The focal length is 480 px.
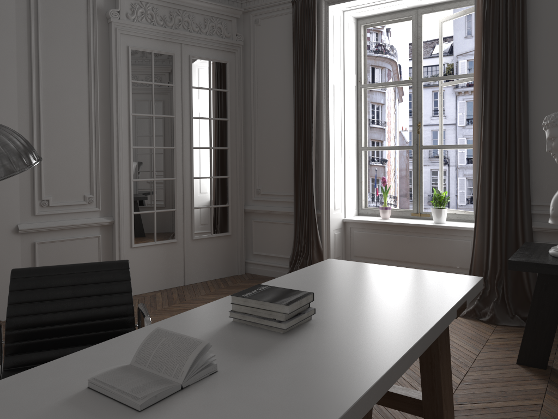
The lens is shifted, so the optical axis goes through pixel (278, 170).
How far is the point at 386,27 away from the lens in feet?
27.3

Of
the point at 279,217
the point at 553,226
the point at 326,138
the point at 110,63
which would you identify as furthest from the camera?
the point at 279,217

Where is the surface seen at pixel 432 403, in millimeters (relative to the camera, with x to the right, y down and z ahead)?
(703, 1067, 2208)

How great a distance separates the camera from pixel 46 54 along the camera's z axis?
439cm

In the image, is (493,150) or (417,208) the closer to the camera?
(493,150)

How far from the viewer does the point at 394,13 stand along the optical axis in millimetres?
5445

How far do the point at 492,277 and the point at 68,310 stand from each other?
11.4 ft

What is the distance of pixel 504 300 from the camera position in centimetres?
407

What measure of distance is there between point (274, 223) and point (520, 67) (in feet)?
9.81

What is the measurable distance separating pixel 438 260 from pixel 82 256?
139 inches

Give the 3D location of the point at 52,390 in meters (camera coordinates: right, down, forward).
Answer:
(-0.61, 0.59, 1.30)

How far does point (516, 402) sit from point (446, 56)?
6.27 meters

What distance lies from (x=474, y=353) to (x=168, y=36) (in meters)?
4.08

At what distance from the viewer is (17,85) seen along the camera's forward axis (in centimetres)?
424

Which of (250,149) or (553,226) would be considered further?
(250,149)

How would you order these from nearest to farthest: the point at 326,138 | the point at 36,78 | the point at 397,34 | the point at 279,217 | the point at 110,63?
the point at 36,78
the point at 110,63
the point at 326,138
the point at 279,217
the point at 397,34

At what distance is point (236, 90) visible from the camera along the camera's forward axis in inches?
223

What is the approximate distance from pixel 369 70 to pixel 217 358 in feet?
24.7

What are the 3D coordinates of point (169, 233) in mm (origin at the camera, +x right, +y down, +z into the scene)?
(-1168, 672, 5151)

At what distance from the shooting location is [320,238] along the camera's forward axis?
17.3 ft

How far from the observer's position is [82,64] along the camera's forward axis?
4.60 meters

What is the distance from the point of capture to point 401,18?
17.7 ft

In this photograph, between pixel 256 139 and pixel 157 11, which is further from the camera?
pixel 256 139
